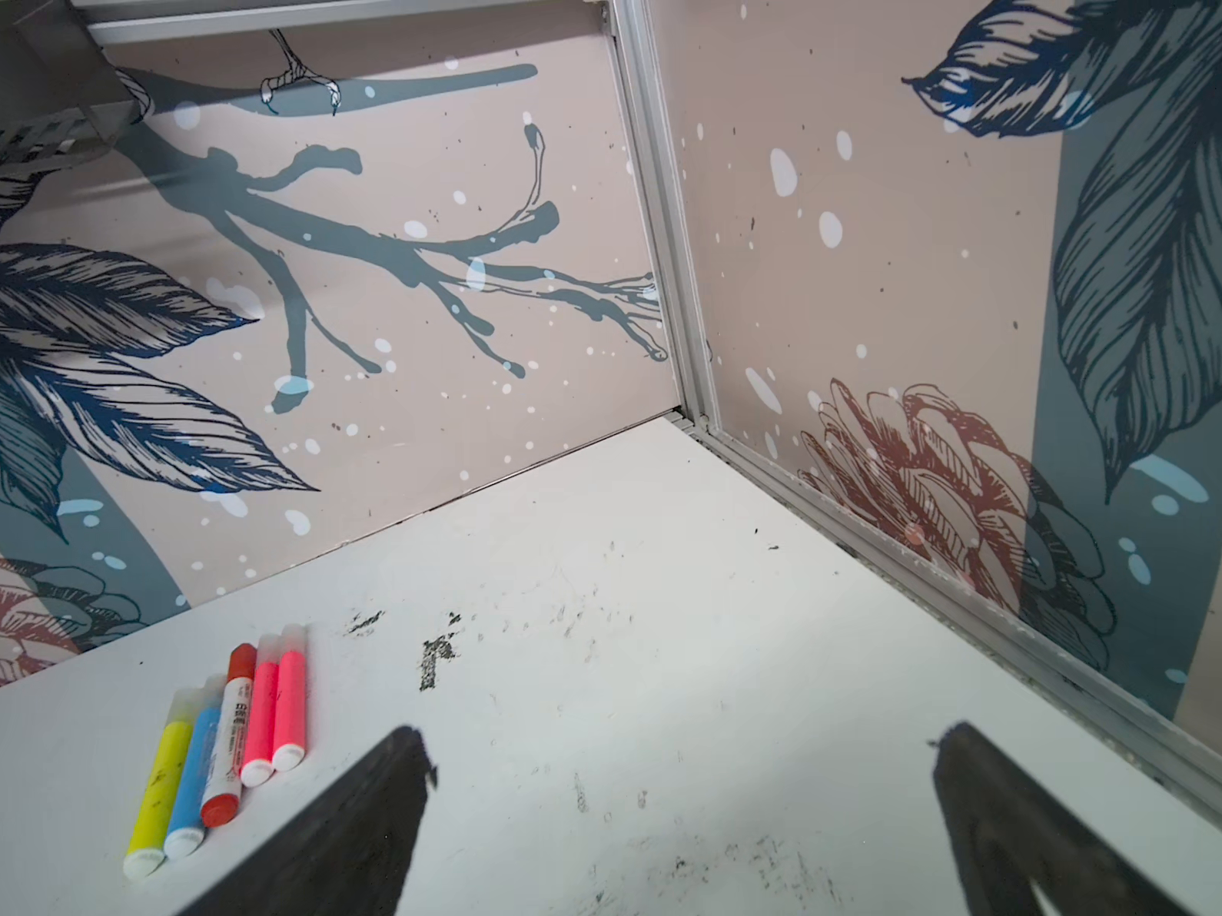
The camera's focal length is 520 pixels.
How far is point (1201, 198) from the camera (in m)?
0.190
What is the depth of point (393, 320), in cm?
52.4
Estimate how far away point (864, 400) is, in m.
0.401
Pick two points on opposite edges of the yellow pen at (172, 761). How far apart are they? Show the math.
True size: about 12.1 cm
Edges: (138, 877), (194, 690)
Size in the image = sqrt((194 - 138)^2 + (877 - 690)^2) = 195 px
